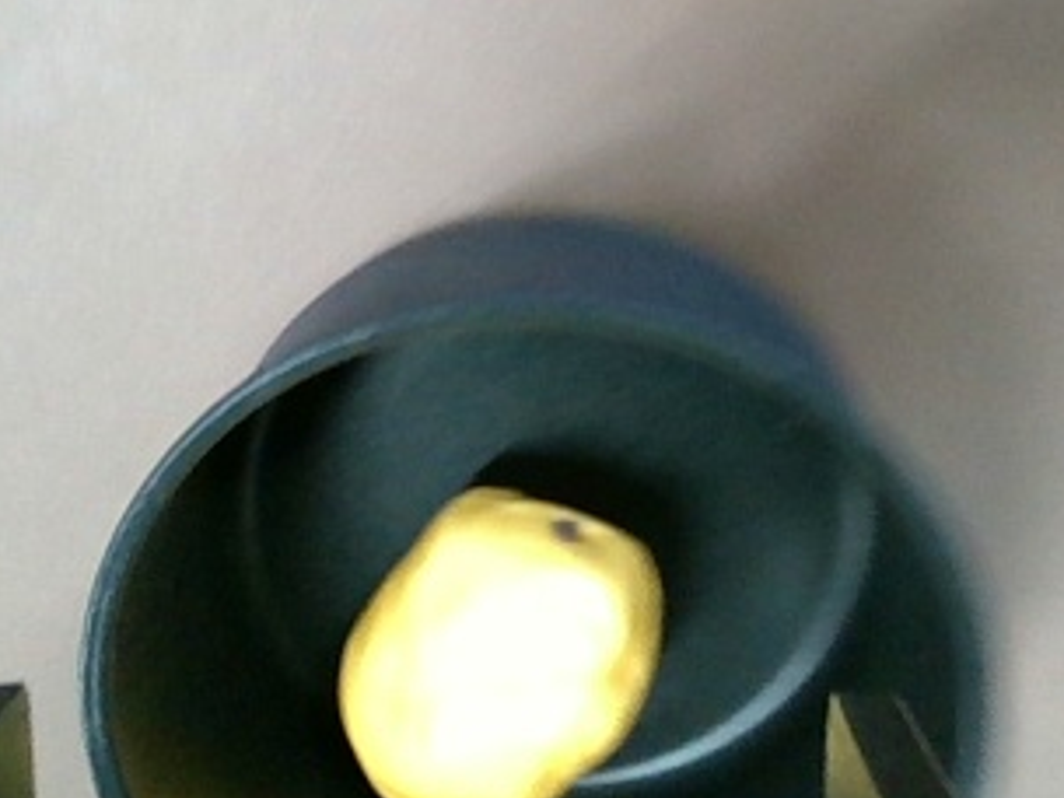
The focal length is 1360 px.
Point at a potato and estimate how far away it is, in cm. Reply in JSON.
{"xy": [498, 663], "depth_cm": 27.4}
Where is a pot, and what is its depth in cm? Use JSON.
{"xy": [204, 568], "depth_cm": 30.7}
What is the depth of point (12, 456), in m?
0.337
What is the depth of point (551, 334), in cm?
31.3
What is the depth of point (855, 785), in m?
0.133
